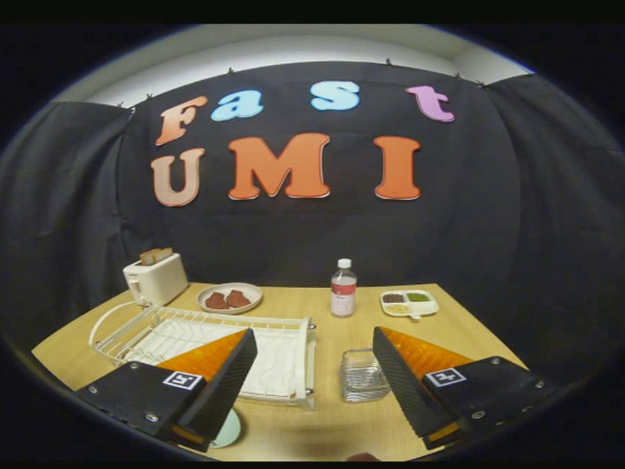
Operator: what is distance between point column 245, row 164 and point column 281, row 168
In millimetres, please. No need to be exact.
Robot: About 131 mm.
Operator: i need the depth for point column 281, row 168
In millimetres, please. No need to be exact.
Robot: About 739 mm.
Operator: depth of point column 245, row 164
In millimetres, please. No need to be exact.
Robot: About 748 mm.
Operator: Guess how far point column 218, row 240 is from the lens. In millimetres, please. No need to be exact.
Robot: About 805 mm.
